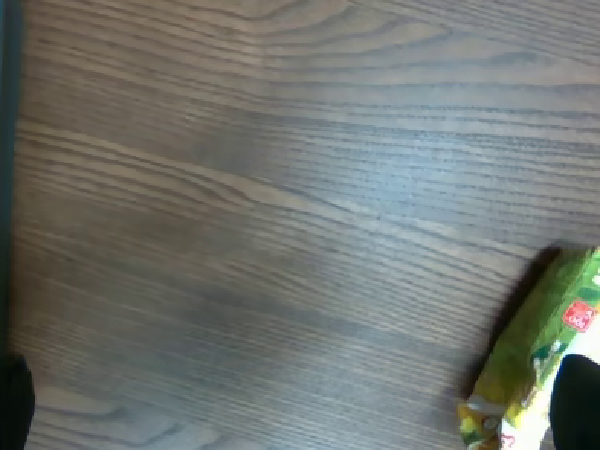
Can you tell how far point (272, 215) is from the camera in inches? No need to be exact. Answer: 12
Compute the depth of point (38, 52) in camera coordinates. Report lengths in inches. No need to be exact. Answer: 12
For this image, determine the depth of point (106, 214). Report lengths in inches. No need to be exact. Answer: 12
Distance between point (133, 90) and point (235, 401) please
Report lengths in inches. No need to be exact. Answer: 8
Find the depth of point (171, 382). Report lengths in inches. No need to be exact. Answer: 13
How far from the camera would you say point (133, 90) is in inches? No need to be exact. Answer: 12
